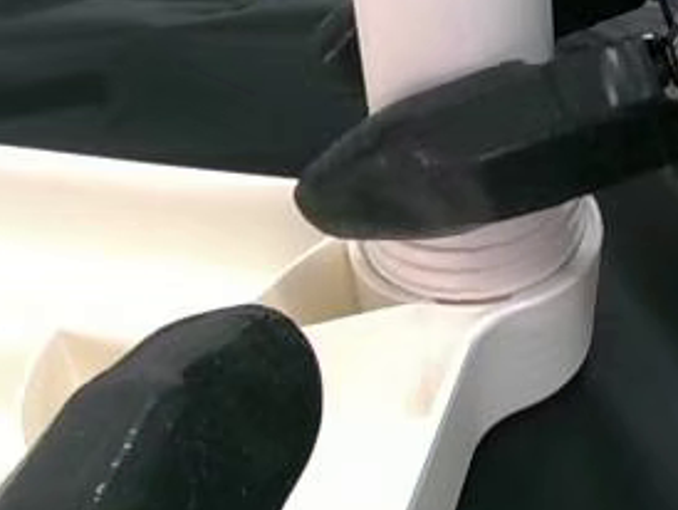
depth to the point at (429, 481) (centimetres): 19.2
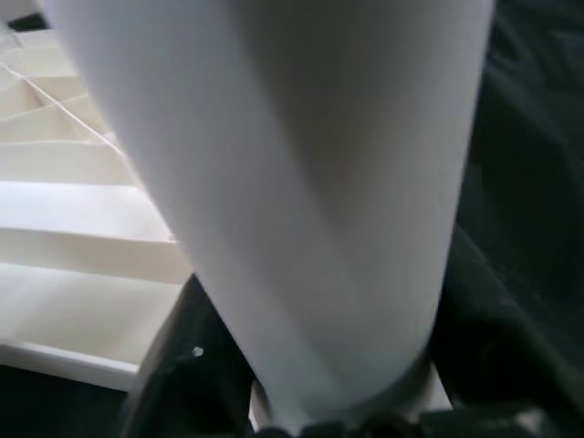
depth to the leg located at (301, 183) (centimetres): 5.1
